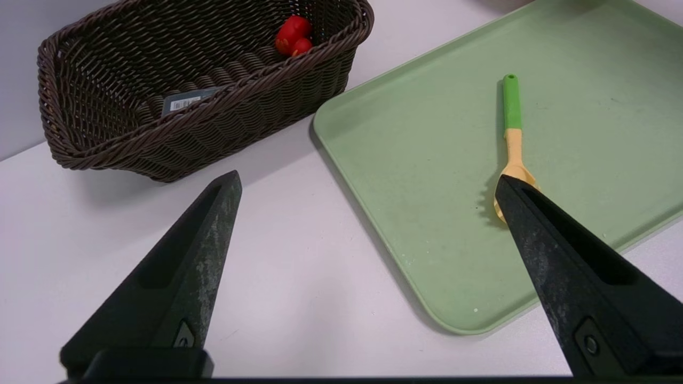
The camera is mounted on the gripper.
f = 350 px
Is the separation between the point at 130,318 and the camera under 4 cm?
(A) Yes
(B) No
(B)
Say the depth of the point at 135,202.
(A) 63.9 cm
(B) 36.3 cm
(B)
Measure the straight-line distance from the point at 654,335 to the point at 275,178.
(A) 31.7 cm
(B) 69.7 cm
(A)
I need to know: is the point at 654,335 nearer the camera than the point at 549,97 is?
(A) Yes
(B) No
(A)
